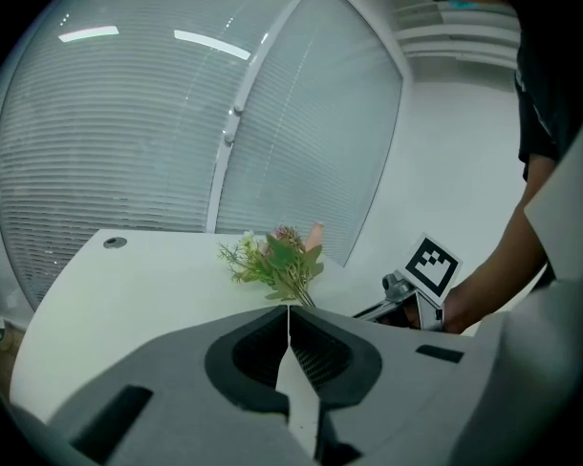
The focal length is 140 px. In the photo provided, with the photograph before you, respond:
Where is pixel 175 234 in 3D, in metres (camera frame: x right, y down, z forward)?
(-0.367, 0.003, 0.382)

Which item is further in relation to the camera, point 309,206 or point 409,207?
point 409,207

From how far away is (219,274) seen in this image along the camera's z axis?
1.035 feet

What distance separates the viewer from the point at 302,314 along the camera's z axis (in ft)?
0.289

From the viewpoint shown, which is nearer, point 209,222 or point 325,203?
point 209,222

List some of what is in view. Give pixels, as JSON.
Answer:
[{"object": "flowers", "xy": [278, 261]}]

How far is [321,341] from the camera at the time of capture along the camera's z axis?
0.220 feet

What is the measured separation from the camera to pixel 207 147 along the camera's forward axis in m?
0.386

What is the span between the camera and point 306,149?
582 mm

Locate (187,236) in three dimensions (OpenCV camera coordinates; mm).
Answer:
(-334, 10, 405)

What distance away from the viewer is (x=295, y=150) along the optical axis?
55.9cm

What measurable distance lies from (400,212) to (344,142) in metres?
0.651

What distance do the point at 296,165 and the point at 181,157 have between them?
1.437 ft

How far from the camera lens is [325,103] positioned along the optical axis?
0.529 meters

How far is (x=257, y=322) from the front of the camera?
76mm

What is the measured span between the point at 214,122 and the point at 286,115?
0.272m

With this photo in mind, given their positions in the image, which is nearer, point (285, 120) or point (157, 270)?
point (157, 270)

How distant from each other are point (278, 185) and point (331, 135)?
37.6cm
